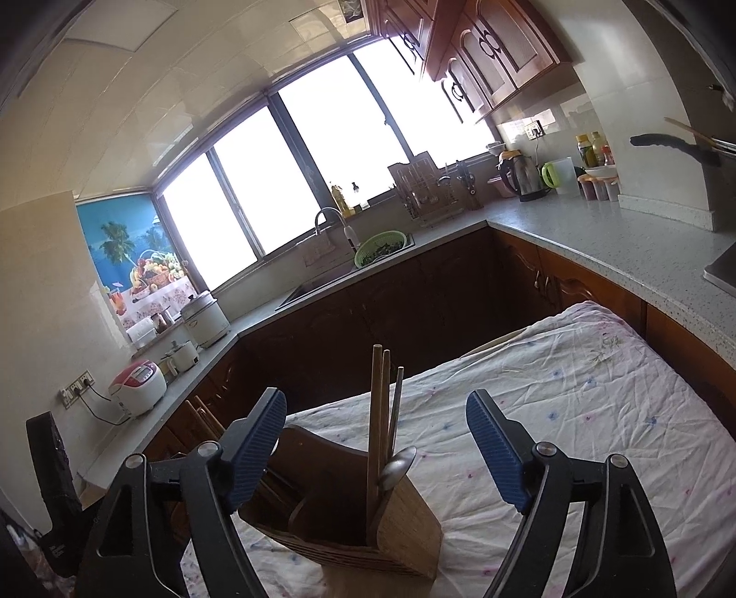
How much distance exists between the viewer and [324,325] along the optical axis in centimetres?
141.1

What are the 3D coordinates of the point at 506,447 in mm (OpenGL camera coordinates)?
(41, -40, -73)

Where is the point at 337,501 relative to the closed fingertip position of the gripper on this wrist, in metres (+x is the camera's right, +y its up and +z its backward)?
(-0.031, -0.117, -0.068)

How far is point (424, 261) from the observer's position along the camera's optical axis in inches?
48.78

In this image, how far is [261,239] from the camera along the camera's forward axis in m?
2.04

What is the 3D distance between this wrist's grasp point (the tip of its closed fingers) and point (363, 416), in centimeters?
35.8

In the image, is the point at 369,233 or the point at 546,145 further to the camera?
the point at 369,233

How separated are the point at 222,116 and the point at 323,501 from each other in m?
2.46

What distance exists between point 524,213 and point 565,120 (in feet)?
1.80

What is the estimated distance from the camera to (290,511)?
0.22 m

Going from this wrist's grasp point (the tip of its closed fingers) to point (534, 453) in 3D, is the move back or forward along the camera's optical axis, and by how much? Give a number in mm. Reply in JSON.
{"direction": "back", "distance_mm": 62}

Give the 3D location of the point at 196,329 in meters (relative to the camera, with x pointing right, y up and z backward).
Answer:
(-1.093, -0.085, -1.501)

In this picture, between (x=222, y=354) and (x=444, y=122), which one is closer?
(x=222, y=354)

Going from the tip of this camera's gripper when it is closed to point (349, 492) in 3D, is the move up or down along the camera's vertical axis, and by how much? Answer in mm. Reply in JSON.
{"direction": "down", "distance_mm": 110}

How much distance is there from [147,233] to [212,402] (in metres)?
1.64

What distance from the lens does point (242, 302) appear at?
6.745 feet

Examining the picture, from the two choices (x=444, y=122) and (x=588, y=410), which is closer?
(x=588, y=410)

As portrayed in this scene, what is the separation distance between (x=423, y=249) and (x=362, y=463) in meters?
1.13

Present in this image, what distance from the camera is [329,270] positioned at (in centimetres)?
183.6

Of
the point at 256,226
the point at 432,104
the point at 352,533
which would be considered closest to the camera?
the point at 352,533

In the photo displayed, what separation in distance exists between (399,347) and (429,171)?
100.9 centimetres

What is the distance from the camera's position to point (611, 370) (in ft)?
0.90

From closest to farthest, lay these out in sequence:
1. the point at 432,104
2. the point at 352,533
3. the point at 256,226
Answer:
the point at 352,533, the point at 432,104, the point at 256,226

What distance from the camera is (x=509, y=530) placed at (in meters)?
0.19

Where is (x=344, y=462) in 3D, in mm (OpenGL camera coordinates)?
(-23, -112, -195)

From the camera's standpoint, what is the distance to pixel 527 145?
4.172 feet

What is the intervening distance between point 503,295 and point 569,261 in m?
0.71
